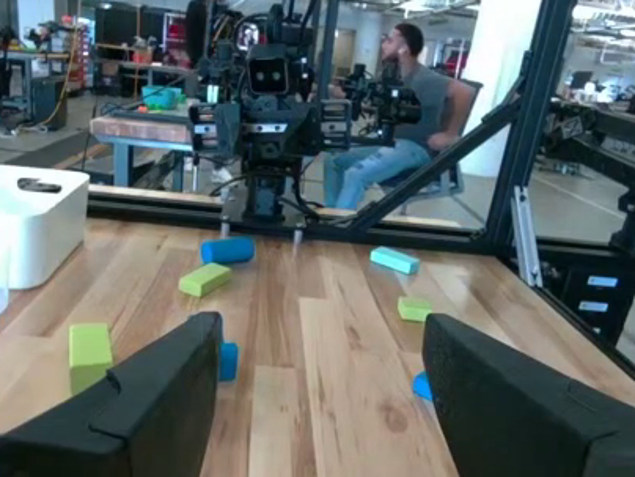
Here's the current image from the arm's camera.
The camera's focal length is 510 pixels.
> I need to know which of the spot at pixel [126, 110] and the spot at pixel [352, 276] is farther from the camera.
spot at pixel [126, 110]
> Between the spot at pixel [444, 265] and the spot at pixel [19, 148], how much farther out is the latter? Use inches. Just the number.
129
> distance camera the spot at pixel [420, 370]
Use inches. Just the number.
18
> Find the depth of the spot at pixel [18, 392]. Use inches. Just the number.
13
